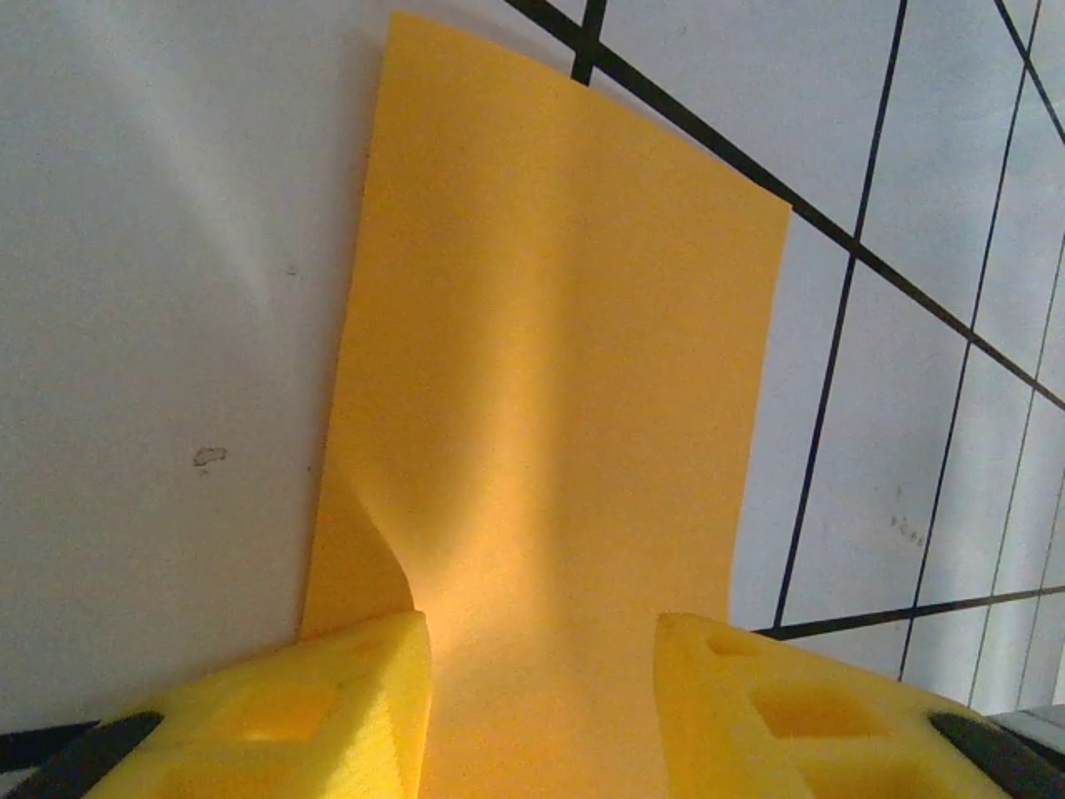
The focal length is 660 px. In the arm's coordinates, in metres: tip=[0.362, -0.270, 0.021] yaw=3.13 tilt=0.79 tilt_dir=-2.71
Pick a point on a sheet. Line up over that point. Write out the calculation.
Sheet: pixel (549, 367)
Where the gripper would land: (487, 614)
Error right in the image: about 0.013 m
Error up in the image: about 0.038 m
Image right, in the arm's axes = (cos(yaw), sin(yaw)) = (cos(3.13), sin(3.13)) = (-1.000, 0.012)
Image up, in the arm's axes = (-sin(yaw), cos(yaw)) = (-0.012, -1.000)
Move = error right * image right + error up * image up = 0.013 * (-1.000, 0.012) + 0.038 * (-0.012, -1.000) = (-0.013, -0.038) m
New position = tip + move = (0.362, -0.270) + (-0.013, -0.038) = (0.349, -0.308) m
Distance to move = sqrt((-0.013)^2 + (-0.038)^2) = 0.040 m
Lined up before moving (within 0.02 m)? 0.040 >= 0.02, so no
